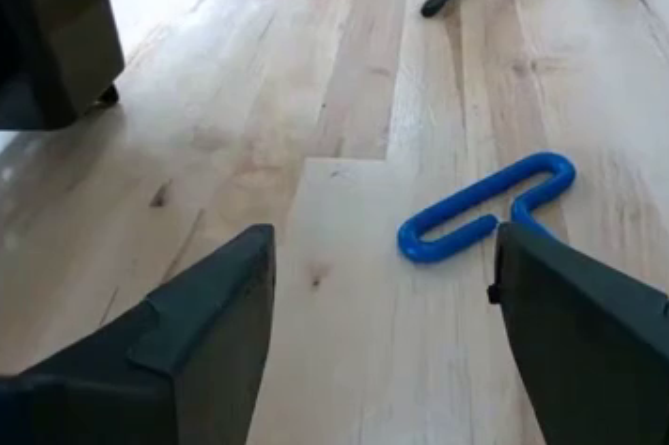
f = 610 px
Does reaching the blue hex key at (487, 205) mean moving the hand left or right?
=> Right
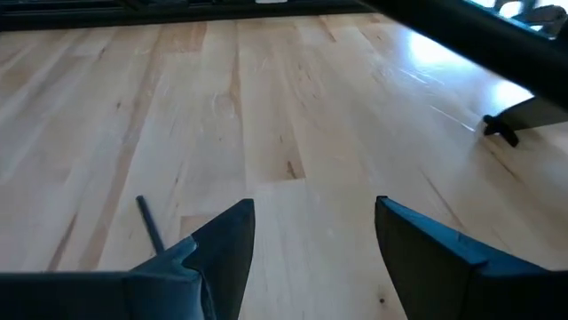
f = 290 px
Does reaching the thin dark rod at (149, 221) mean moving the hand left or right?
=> Left
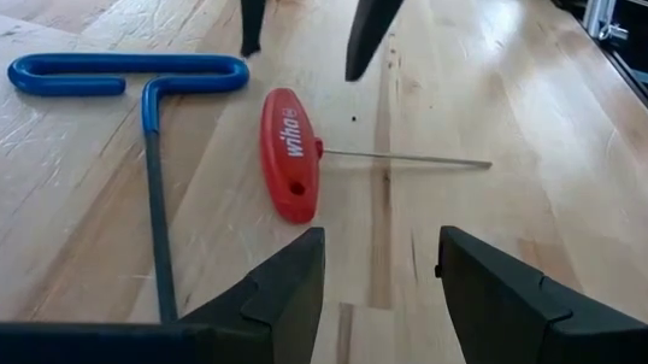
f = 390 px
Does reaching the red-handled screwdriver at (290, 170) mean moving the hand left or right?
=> Left
